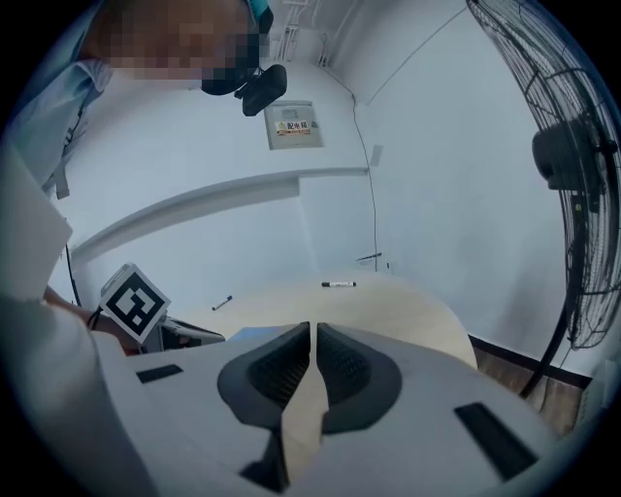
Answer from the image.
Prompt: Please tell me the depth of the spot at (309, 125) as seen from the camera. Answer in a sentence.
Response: From the viewpoint of this photo, the spot at (309, 125) is 113 centimeters away.

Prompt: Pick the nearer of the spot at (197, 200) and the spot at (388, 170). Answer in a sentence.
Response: Comparing how far the spot at (197, 200) and the spot at (388, 170) are from the camera, the nearer is the spot at (197, 200).

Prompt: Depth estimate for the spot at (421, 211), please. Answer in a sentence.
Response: From the viewpoint of this photo, the spot at (421, 211) is 101 centimeters away.

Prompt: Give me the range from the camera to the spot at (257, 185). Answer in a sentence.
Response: The depth of the spot at (257, 185) is 112 centimeters.

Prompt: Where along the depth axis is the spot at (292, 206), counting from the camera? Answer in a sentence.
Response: From where the picture was taken, the spot at (292, 206) is about 122 centimeters away.

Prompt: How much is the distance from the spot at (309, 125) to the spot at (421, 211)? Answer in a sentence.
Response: The distance of the spot at (309, 125) from the spot at (421, 211) is about 125 centimeters.

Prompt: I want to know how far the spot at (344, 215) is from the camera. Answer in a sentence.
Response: The depth at the spot at (344, 215) is 126 centimeters.

